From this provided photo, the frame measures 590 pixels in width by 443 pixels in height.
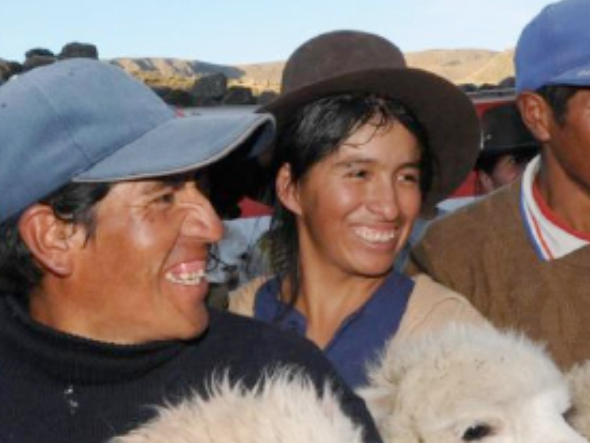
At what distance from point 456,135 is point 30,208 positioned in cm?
119

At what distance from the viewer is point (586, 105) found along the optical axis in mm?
3007

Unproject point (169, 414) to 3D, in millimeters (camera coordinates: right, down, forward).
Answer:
(-211, 329, 2135)

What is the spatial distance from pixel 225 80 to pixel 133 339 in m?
18.7

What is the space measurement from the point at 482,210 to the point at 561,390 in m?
0.68

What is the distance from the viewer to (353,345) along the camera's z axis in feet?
9.34

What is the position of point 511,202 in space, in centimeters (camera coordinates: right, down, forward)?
(56, -5, 313)

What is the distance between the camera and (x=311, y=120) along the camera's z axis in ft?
9.77

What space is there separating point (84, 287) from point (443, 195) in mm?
1229

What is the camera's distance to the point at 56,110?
7.51 ft

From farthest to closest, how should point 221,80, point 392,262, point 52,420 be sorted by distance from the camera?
1. point 221,80
2. point 392,262
3. point 52,420

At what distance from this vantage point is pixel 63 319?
232cm

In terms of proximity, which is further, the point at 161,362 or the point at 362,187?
the point at 362,187

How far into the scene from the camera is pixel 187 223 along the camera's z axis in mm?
2330

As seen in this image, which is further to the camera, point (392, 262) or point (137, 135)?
point (392, 262)

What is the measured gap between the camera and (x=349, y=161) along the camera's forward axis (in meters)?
2.94

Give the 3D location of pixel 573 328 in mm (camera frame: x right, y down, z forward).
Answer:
(690, 264, 3003)

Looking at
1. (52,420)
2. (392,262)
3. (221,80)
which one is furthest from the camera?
(221,80)

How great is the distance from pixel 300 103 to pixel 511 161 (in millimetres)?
4619

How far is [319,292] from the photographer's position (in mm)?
3008

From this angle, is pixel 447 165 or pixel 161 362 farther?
pixel 447 165

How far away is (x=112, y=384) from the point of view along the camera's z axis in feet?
7.41

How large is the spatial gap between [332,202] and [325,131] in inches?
7.1
